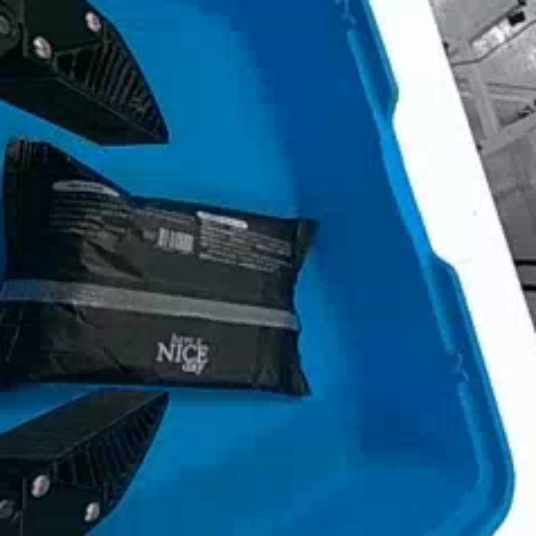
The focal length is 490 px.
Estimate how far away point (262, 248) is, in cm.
22.3
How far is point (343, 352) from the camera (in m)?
0.273
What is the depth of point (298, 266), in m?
0.245
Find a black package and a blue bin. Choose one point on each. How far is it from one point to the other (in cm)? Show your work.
Black package: pixel (145, 300), depth ≈ 18.1 cm
Blue bin: pixel (374, 458), depth ≈ 26.1 cm
Offset across the image ≈ 12.8 cm
Depth offset = 26.1 - 18.1 = 8.0 cm
Distance = √(offset across the image² + depth offset²) = √(12.8² + 8.0²) = 15.1 cm
